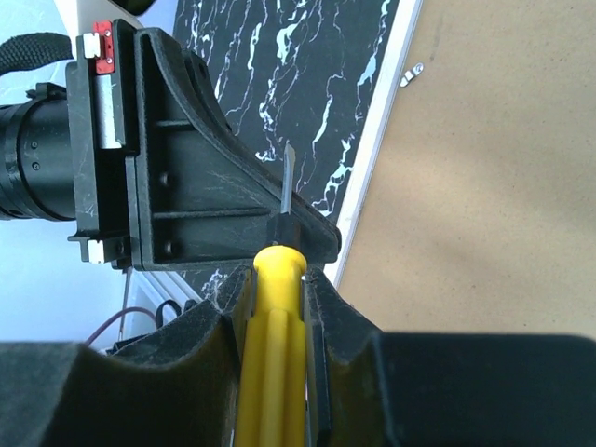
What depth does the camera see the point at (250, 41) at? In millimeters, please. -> around 485 mm
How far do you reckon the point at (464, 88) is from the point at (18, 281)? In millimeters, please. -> around 694 mm
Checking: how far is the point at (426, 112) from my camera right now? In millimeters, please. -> around 319 mm
